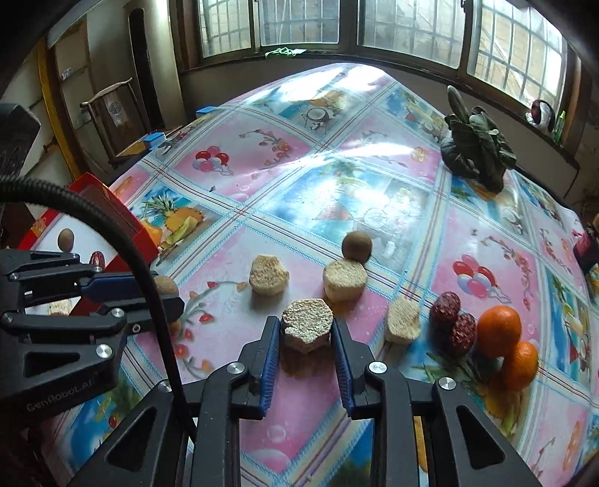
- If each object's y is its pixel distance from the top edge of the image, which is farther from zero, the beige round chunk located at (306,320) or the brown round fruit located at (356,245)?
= the beige round chunk
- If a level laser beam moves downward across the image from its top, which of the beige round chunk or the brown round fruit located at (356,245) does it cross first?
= the brown round fruit
